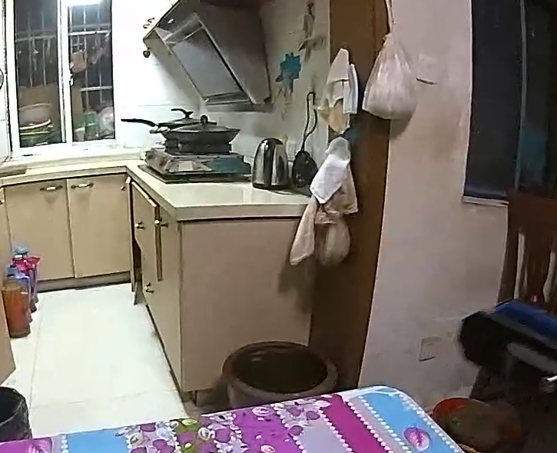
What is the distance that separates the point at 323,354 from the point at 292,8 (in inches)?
55.74

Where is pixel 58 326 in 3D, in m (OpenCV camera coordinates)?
(-1.175, 0.504, 2.306)

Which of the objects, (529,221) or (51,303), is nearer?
(529,221)

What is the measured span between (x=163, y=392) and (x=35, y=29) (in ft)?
8.713

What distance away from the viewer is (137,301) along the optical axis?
8.805 feet

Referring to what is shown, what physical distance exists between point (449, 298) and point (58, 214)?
2220 millimetres

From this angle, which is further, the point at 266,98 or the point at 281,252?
the point at 266,98

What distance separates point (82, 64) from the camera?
3077 millimetres

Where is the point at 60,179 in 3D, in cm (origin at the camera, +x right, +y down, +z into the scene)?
(-128.6, -33.7, 266.0)

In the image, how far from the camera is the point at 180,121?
2.318 metres

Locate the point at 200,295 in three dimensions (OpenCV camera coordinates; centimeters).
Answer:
(-26.8, 23.6, 159.6)

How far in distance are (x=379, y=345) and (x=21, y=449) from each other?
4.341 feet

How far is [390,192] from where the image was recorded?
144.8cm

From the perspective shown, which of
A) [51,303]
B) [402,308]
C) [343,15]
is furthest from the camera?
[51,303]

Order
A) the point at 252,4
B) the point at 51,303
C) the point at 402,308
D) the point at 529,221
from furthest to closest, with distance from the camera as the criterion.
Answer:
the point at 51,303 > the point at 252,4 > the point at 529,221 > the point at 402,308

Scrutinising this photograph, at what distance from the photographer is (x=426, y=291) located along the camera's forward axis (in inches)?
63.95

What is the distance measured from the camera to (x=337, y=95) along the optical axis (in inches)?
57.05

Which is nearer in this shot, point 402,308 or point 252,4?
point 402,308

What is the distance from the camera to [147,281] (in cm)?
231.3

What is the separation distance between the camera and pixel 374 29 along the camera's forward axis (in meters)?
1.335

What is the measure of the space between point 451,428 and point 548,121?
140.5cm

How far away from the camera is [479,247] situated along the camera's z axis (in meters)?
1.705

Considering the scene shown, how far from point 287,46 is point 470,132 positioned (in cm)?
82.1
